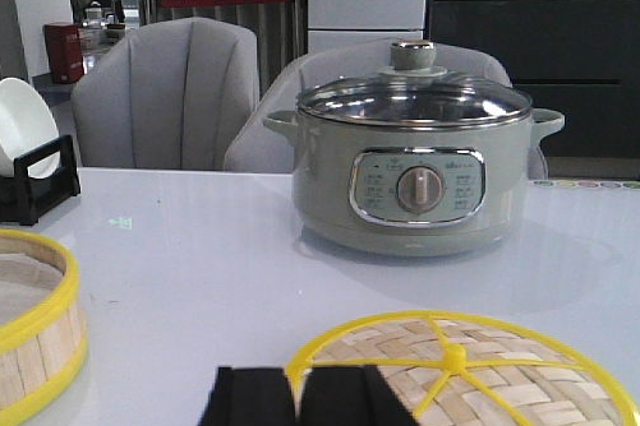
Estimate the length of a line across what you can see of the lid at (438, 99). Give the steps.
Physical size ≈ 22.3 cm
Opposite edges: (299, 103), (529, 98)
Apparent size = √((529 - 299)² + (103 - 98)²) = 230 px
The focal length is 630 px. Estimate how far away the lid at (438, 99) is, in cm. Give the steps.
Distance = focal length · physical size / apparent size = 630 · 22.3 / 230 = 61.1 cm
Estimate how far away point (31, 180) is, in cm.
71.5
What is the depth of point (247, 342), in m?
0.48
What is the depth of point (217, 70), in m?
1.47
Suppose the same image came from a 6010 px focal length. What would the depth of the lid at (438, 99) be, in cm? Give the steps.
Distance = focal length · physical size / apparent size = 6010 · 22.3 / 230 = 582.7 cm
